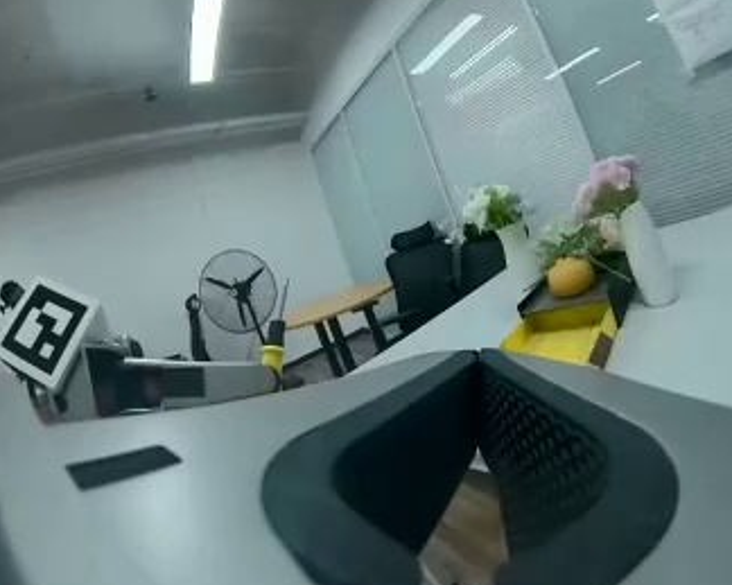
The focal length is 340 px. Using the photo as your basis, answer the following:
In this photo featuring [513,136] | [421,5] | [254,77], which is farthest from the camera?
[254,77]

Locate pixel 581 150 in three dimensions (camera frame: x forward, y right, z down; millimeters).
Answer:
(1234, 964, -614)

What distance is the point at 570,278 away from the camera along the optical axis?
0.596 m

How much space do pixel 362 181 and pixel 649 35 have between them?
2.800 metres

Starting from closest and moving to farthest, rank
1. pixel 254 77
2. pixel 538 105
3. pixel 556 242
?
pixel 556 242 → pixel 538 105 → pixel 254 77

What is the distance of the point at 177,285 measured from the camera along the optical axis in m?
4.056

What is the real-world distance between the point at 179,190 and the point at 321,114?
6.541ft

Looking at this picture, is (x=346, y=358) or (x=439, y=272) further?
(x=346, y=358)

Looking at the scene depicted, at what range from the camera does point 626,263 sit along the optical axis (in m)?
0.594

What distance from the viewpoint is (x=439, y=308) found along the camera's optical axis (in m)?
2.082

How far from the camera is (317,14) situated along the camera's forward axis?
283.2 centimetres

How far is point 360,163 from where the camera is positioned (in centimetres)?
322.2

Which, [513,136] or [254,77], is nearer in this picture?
[513,136]

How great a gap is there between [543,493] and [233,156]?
15.884 feet

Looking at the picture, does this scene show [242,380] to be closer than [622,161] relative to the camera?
Yes

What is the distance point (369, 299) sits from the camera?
2.320m

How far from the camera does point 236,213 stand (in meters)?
4.251

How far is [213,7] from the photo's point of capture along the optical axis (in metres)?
1.890

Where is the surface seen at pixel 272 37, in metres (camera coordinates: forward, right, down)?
(3.058, -1.181, -2.559)

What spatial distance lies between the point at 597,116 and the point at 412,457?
1.601 metres

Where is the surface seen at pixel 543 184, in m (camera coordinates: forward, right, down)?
(1.506, 0.888, -0.524)

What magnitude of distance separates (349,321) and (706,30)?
4.140 meters

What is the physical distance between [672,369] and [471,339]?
20.48 inches
